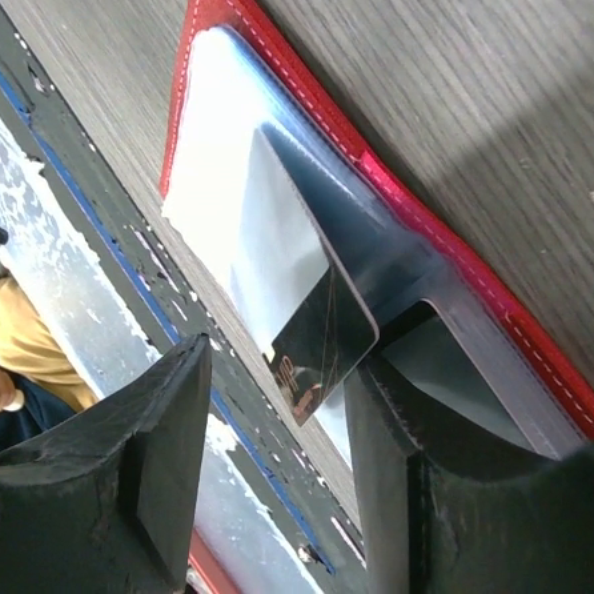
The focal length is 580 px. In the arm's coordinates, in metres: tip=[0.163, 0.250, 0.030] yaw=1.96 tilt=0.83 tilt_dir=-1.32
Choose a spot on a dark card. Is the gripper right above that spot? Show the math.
Dark card: pixel (325, 334)
Spot straight below the gripper: (296, 336)
Gap right in the image ~ 0.011 m
Gap up in the image ~ 0.011 m
Image right, in the arm's axes = (cos(yaw), sin(yaw)) = (cos(1.96), sin(1.96)) = (-0.379, 0.925)
Image up, in the arm's axes = (-sin(yaw), cos(yaw)) = (-0.925, -0.379)
Move = gap right * image right + gap up * image up = 0.011 * (-0.379, 0.925) + 0.011 * (-0.925, -0.379) = (-0.014, 0.006) m
New position = tip + move = (0.163, 0.250) + (-0.014, 0.006) = (0.149, 0.256) m
Length of the move = sqrt((-0.014)**2 + 0.006**2) = 0.015 m
Lined up (within 0.02 m)? 0.015 < 0.02, so yes
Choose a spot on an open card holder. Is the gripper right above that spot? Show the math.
Open card holder: pixel (329, 135)
Spot straight below the gripper: (296, 336)
Gap right in the image ~ -0.002 m
Gap up in the image ~ 0.055 m
Image right, in the arm's axes = (cos(yaw), sin(yaw)) = (cos(1.96), sin(1.96)) = (-0.379, 0.925)
Image up, in the arm's axes = (-sin(yaw), cos(yaw)) = (-0.925, -0.379)
Move = gap right * image right + gap up * image up = -0.002 * (-0.379, 0.925) + 0.055 * (-0.925, -0.379) = (-0.050, -0.023) m
New position = tip + move = (0.163, 0.250) + (-0.050, -0.023) = (0.113, 0.227) m
Length of the move = sqrt((-0.050)**2 + (-0.023)**2) = 0.055 m
Lined up (within 0.02 m)? 0.055 >= 0.02, so no
